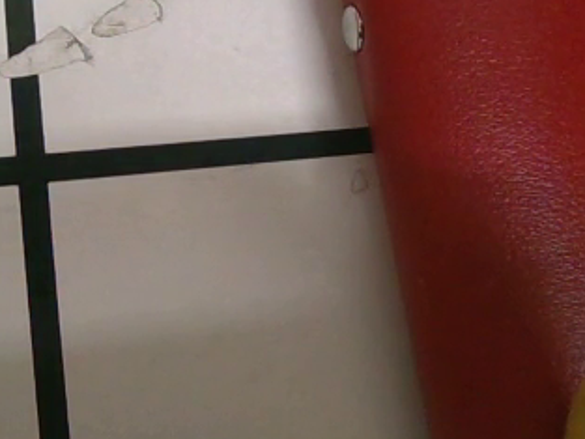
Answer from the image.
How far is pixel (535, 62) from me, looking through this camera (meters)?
0.102 meters
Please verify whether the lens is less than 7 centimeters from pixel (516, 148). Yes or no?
No
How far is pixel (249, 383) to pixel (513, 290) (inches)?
1.5 inches
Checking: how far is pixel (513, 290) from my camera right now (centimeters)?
10.1 centimeters
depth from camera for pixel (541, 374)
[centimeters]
10.2 centimeters
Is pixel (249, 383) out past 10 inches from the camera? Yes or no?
No
